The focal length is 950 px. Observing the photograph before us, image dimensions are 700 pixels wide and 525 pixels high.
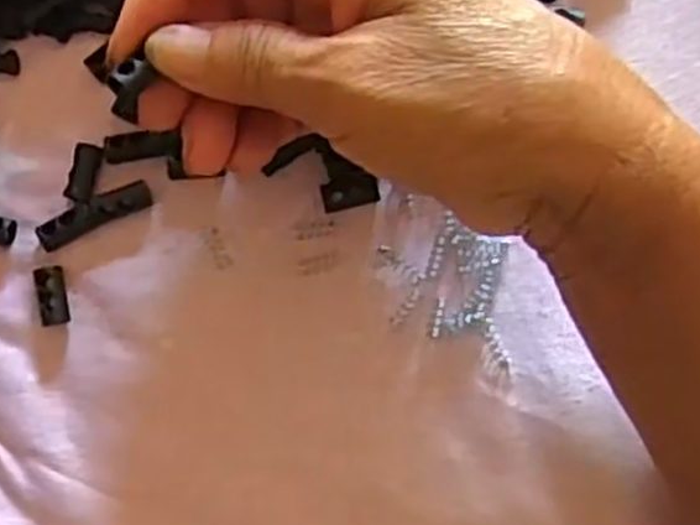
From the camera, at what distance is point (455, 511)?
0.293 meters

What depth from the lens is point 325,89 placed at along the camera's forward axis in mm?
222

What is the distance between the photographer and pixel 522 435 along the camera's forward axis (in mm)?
296

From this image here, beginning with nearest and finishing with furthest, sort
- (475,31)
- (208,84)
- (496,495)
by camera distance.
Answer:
(475,31), (208,84), (496,495)

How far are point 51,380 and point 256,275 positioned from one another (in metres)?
0.072

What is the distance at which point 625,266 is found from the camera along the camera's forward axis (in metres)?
0.235

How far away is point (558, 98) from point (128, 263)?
0.151 m

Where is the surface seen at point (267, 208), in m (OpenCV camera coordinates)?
(-0.026, -0.017, 0.302)

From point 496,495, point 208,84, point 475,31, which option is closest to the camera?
point 475,31

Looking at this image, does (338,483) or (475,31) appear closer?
(475,31)

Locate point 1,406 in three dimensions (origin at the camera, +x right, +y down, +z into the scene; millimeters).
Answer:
(-108, 45, 297)

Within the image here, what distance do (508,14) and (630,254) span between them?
0.065 m

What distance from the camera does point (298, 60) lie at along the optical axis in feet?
0.747

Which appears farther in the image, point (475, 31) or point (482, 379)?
point (482, 379)

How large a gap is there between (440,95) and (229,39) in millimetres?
60

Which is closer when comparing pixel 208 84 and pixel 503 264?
pixel 208 84

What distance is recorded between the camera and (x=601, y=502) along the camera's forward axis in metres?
0.295

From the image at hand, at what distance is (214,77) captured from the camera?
244 mm

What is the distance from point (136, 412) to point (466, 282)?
11.0 cm

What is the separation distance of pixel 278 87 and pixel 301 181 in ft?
0.230

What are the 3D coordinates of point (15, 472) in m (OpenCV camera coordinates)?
(-0.104, 0.065, 0.296)

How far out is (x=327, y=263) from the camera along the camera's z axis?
30.1 centimetres

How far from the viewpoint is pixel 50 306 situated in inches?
11.74
